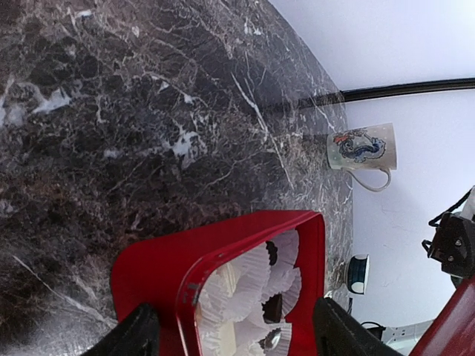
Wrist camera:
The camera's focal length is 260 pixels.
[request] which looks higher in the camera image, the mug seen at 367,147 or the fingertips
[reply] the mug seen at 367,147
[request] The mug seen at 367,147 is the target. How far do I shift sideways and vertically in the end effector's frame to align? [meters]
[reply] 0.249 m right; 0.034 m down
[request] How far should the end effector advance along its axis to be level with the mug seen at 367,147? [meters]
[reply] 0.353 m
